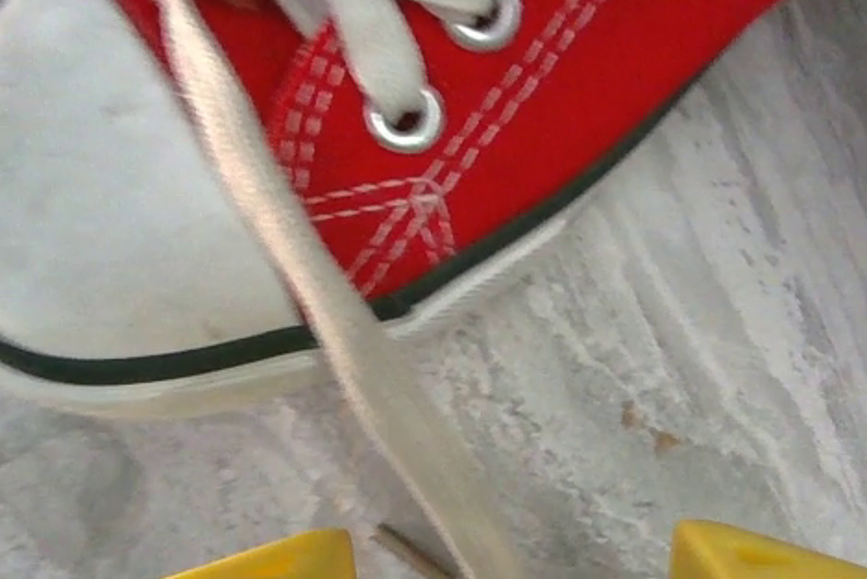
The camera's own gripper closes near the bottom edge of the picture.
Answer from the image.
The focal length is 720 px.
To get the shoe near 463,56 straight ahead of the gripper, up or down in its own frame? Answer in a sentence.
Move the gripper up.

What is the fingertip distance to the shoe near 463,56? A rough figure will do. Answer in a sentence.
Distance is 6 cm.

